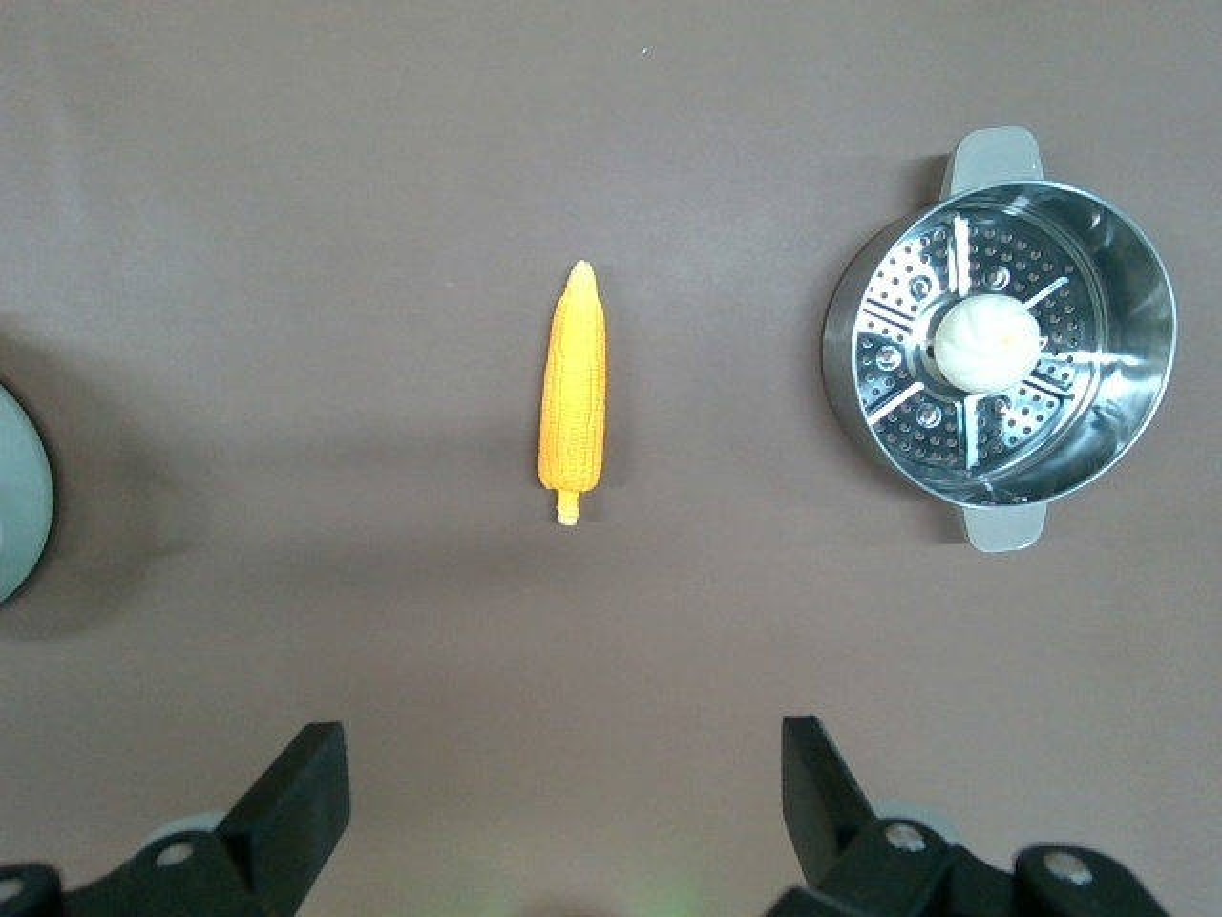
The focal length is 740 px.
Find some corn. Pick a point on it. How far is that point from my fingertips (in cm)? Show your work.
Where the fingertips would meet: pixel (567, 730), depth ≈ 16.4 cm
Corn: pixel (575, 381), depth ≈ 57.2 cm
Ahead = object depth - fingertip depth = 57.2 - 16.4 = 40.8 cm
Right of the fingertips ≈ -2.0 cm
Down from the fingertips ≈ -12.2 cm
Total distance = √(ahead² + right² + down²) = √(40.8² + (-2.0)² + (-12.2)²) = 42.6 cm
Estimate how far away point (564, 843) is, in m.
0.687
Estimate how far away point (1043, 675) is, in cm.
65.8
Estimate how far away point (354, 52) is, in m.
0.564
